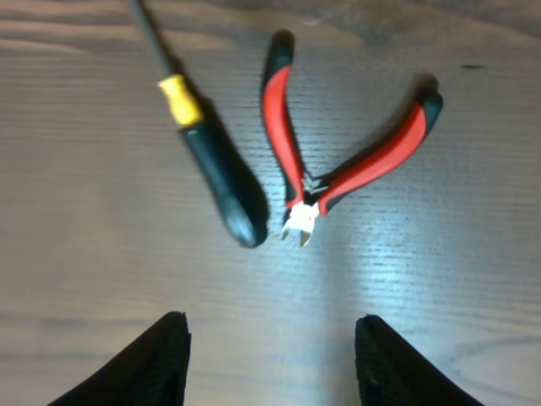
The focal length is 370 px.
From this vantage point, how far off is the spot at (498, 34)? The spot at (498, 34) is at a depth of 15.7 cm.
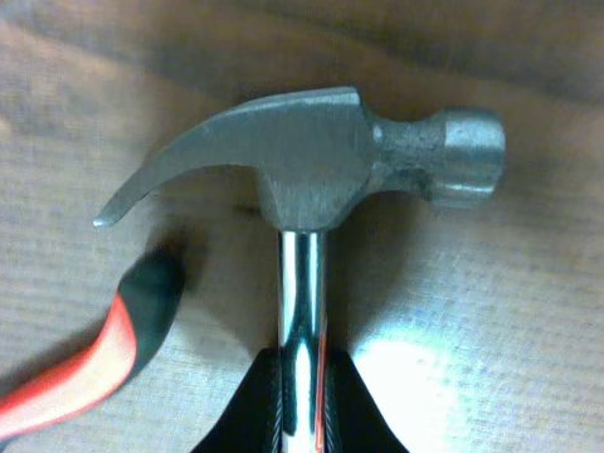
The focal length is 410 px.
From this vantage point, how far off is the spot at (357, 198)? The spot at (357, 198) is at a depth of 7.2 cm.
